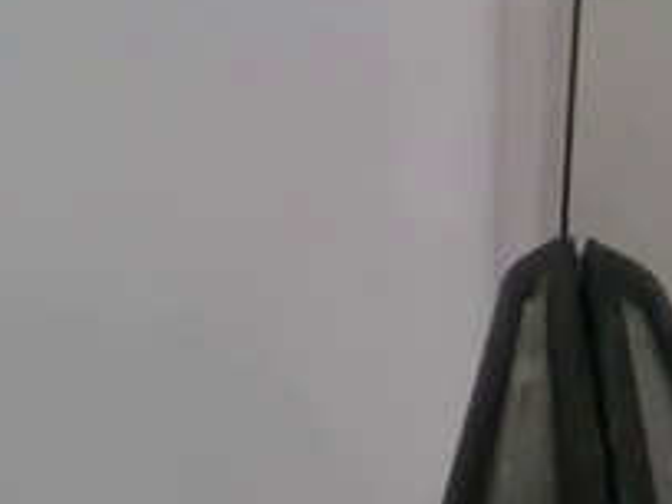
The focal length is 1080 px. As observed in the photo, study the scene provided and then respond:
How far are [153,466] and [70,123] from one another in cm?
25.0

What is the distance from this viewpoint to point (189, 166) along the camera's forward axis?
619 mm

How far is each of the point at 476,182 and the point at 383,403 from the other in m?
0.172

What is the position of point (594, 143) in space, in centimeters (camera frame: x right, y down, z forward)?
(8.2, -3.5, 33.6)

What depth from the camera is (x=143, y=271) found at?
2.160 ft

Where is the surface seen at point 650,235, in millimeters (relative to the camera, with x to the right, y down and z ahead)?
(106, -6, 355)

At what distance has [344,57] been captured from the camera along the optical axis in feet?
1.902

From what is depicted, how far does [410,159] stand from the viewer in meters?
0.606

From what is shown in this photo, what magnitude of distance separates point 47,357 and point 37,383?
23mm

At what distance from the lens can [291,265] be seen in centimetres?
64.8

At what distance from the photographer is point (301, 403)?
0.704m

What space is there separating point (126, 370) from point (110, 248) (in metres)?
0.090

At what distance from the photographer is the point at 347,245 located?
0.638 m

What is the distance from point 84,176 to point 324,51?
0.509 feet

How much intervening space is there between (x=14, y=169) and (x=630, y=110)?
399 mm

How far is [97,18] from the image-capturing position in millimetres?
579

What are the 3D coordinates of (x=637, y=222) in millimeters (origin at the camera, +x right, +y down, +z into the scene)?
(100, -10, 352)

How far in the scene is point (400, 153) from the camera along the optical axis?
1.985 ft
